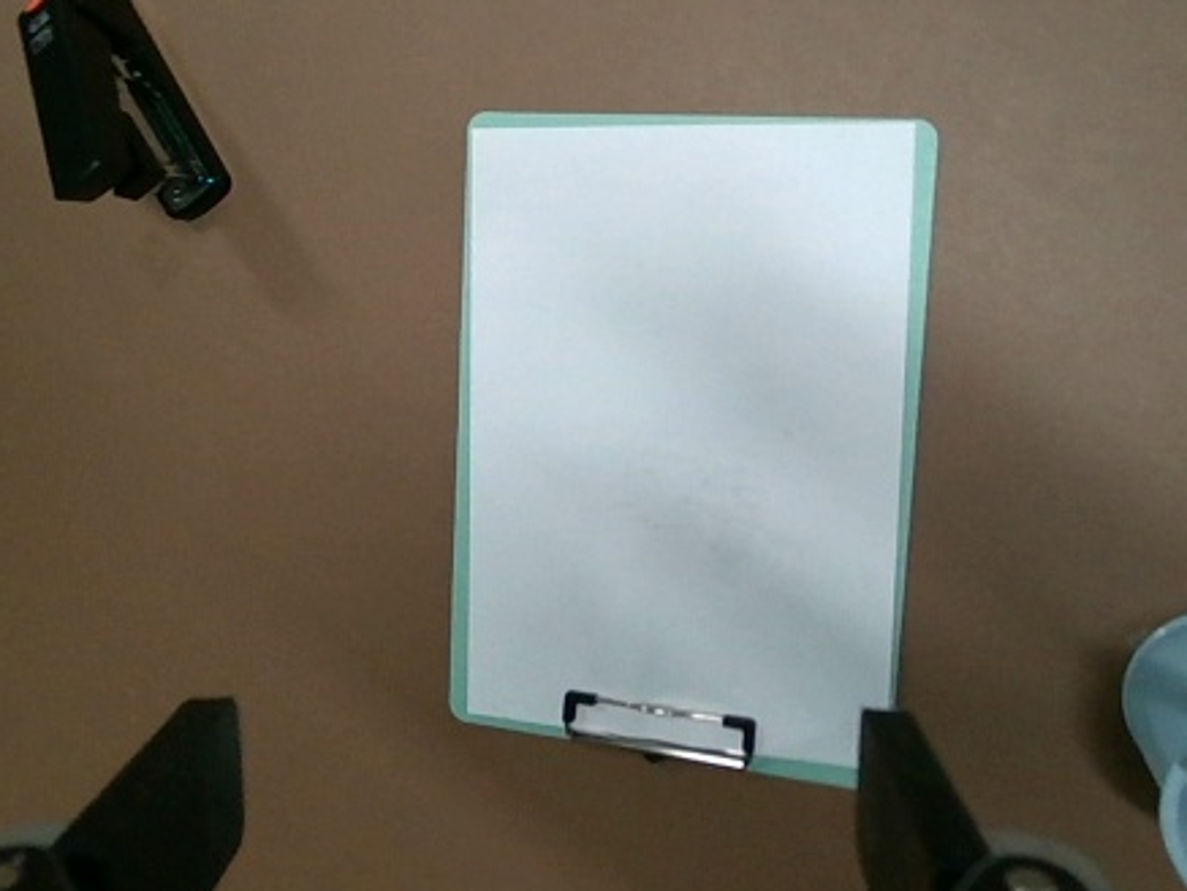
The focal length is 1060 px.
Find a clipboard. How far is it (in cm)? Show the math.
Pixel: (691, 343)
Endpoints: (680, 756), (703, 118)
Size in the image = sqrt((703 - 680)^2 + (756 - 118)^2) = 638 px
Physical size: about 30.6 cm
Depth = focal length * physical size / size in the image = 1060 * 30.6 / 638 = 50.8 cm
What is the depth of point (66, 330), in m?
0.596
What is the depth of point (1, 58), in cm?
59.3
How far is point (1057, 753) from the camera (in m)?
0.468
